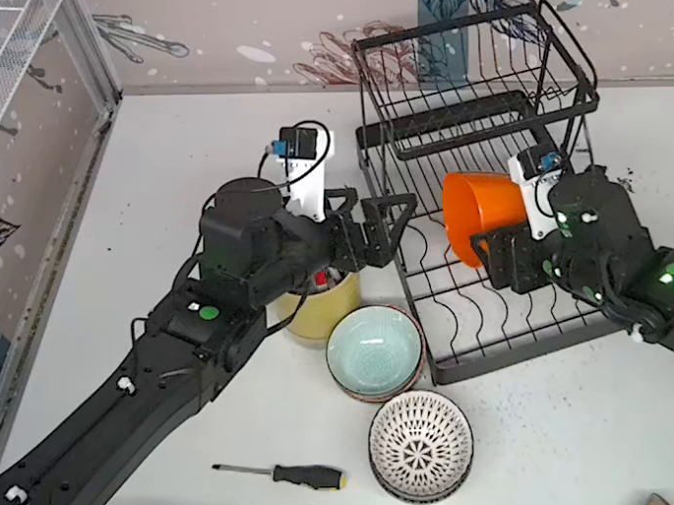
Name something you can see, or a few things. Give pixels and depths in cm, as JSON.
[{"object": "white red patterned bowl", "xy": [414, 437], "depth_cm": 81.7}]
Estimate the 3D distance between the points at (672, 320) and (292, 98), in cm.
83.0
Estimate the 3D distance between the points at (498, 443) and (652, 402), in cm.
20.1
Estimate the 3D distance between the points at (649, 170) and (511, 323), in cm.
36.1
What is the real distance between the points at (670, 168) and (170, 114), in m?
0.827
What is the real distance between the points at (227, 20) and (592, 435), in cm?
82.4
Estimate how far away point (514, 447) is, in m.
0.852
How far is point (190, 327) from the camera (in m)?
0.586
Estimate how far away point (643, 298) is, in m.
0.590
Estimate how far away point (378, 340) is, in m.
0.880
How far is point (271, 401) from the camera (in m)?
0.881
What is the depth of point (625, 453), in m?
0.856
